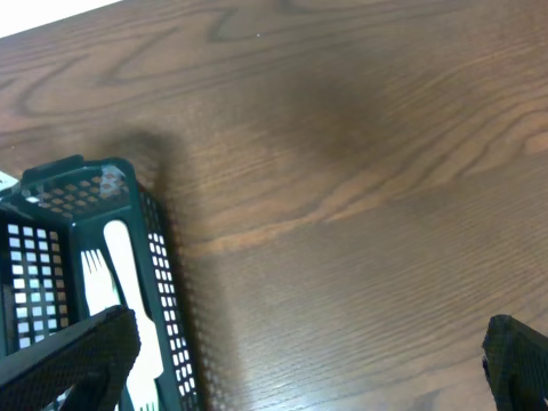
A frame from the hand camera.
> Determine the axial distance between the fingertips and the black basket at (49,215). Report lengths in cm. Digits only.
24.5
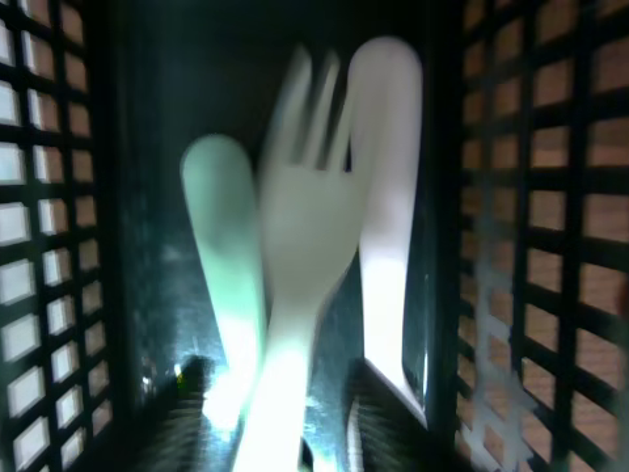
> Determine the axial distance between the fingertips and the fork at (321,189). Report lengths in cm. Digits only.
5.0
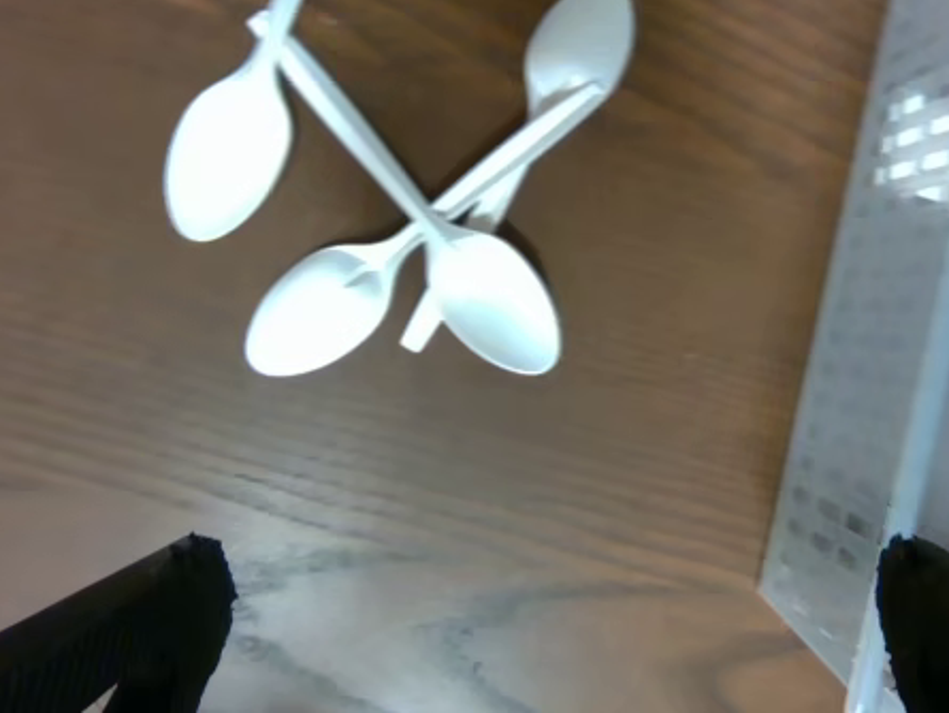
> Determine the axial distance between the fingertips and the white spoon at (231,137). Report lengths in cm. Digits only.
17.8
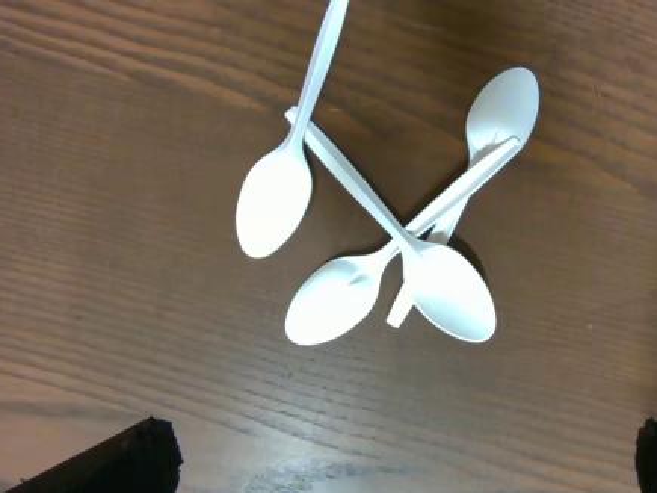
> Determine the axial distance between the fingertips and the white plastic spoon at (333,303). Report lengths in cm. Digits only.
16.6
